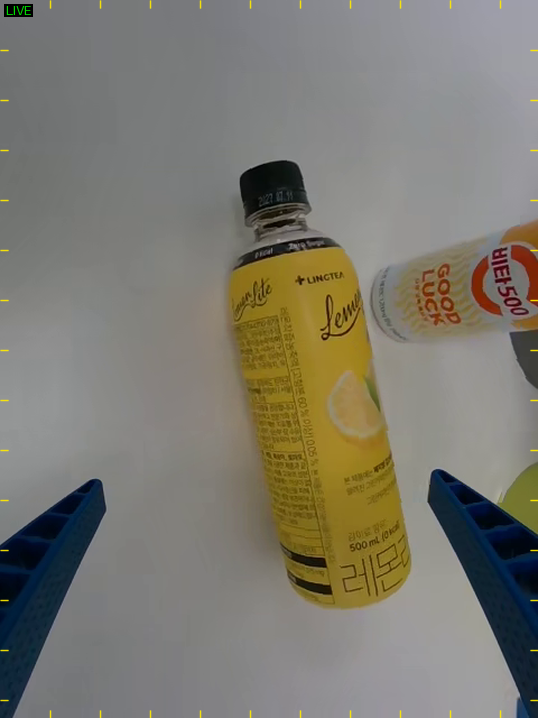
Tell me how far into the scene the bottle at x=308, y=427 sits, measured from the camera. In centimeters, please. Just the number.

19.0

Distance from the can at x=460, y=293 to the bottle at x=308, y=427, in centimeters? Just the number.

10.6

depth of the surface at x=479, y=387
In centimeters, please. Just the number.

33.2

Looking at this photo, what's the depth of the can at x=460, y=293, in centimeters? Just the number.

22.2

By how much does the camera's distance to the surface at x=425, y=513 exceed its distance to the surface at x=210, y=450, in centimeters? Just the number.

7.3

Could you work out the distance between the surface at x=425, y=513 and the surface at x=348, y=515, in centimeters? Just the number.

13.7

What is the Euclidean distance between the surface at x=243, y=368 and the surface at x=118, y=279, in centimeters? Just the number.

7.3

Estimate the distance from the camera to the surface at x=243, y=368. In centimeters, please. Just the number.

21.0

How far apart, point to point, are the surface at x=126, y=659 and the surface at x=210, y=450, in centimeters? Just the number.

10.3

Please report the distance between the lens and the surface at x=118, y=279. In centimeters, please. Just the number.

20.8

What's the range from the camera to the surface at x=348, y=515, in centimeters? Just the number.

19.2

